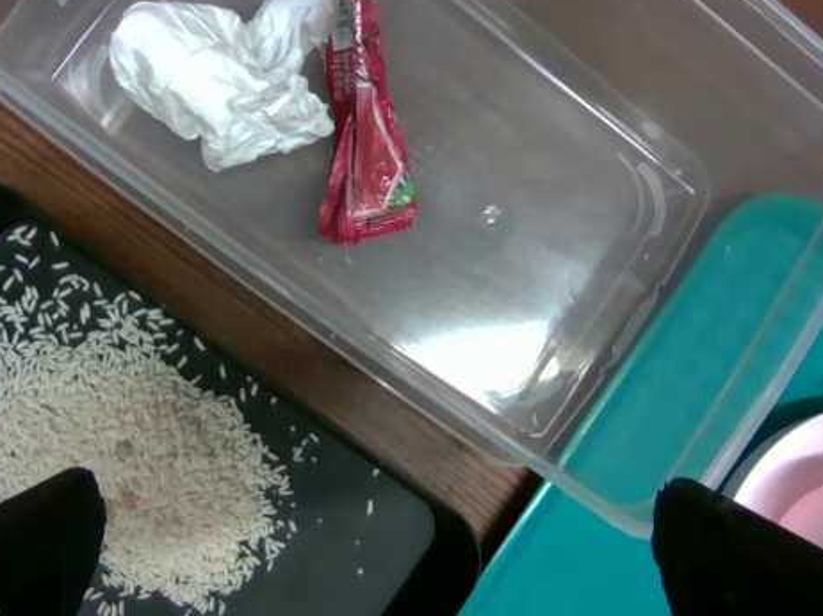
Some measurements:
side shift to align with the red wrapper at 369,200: 0.2 inches left
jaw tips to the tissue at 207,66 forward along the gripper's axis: 6.5 inches
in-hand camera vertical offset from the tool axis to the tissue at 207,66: 2.1 inches up
